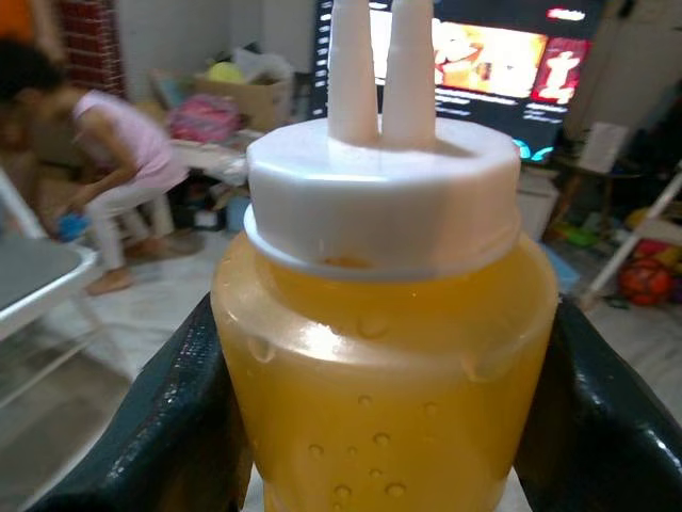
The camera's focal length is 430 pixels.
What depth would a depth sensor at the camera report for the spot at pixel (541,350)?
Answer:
6.2 cm
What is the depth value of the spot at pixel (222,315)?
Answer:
6.1 cm
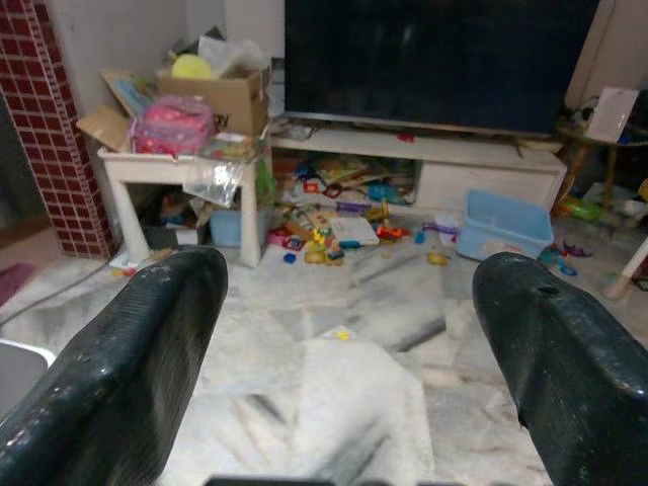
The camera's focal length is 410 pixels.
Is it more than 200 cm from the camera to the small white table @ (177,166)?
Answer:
No
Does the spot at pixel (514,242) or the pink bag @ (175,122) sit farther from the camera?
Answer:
The spot at pixel (514,242)
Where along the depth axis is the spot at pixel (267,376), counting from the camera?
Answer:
107.8 cm
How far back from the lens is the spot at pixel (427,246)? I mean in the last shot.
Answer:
160.0 cm
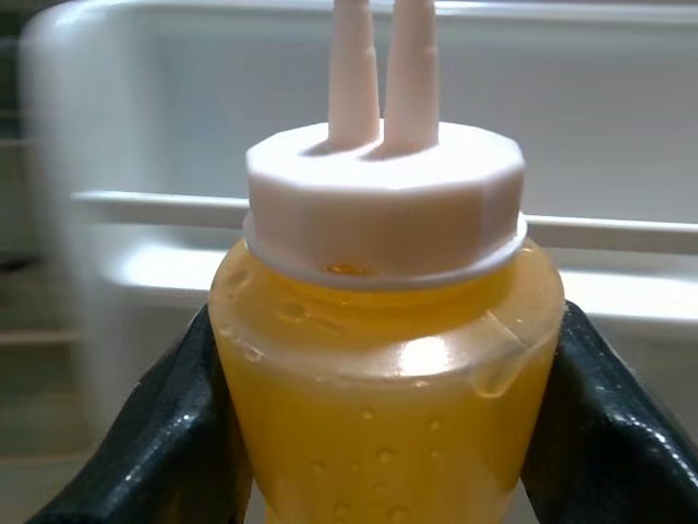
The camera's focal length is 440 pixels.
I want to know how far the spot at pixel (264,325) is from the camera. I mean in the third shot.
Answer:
5.9 cm
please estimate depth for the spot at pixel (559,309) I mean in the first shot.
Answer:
6.8 cm
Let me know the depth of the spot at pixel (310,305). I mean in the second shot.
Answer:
130.3 cm
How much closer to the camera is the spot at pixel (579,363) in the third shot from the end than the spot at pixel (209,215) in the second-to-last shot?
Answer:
137.1 cm
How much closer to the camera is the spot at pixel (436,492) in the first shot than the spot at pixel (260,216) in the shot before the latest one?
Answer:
136.3 cm
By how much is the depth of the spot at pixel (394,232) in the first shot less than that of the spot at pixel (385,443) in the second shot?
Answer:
88.6 cm
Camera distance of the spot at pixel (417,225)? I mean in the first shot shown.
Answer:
6.2 cm
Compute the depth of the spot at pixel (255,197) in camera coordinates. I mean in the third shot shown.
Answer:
6.1 cm
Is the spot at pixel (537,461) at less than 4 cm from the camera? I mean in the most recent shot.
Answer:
No
